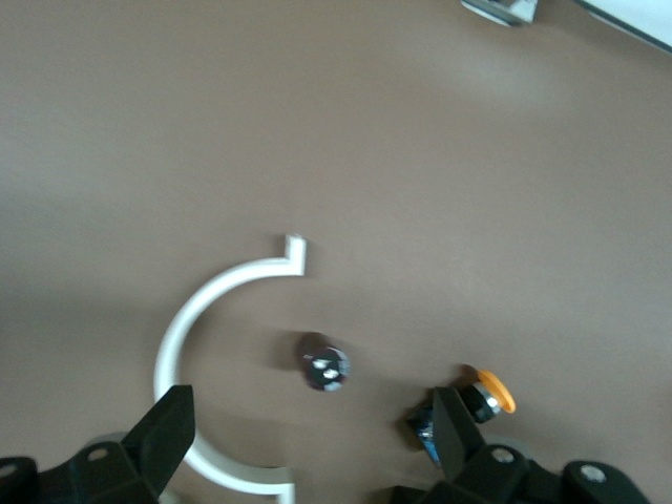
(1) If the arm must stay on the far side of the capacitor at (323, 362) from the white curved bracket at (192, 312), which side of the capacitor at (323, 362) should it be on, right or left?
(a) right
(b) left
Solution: a
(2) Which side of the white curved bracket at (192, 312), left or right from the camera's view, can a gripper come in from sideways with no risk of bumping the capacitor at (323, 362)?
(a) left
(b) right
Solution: a
